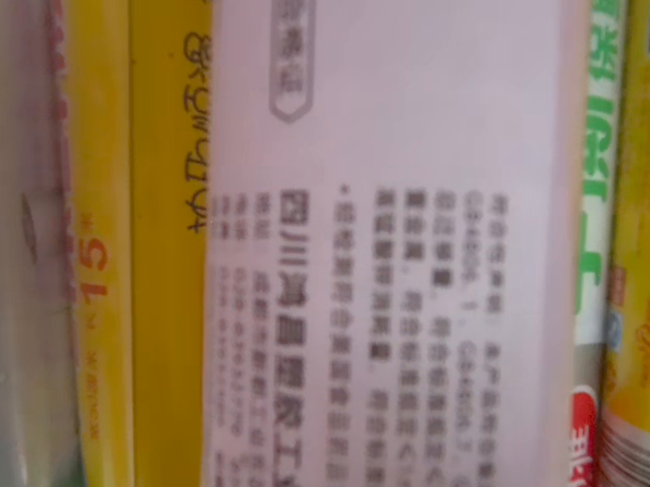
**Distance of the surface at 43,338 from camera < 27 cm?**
Yes.

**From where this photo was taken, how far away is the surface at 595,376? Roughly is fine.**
Around 11 cm.

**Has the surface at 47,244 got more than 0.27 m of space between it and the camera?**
No.

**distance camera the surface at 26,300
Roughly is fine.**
Around 11 cm.

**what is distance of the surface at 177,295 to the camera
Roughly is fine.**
Around 11 cm.

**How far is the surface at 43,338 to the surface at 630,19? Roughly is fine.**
Around 14 cm.

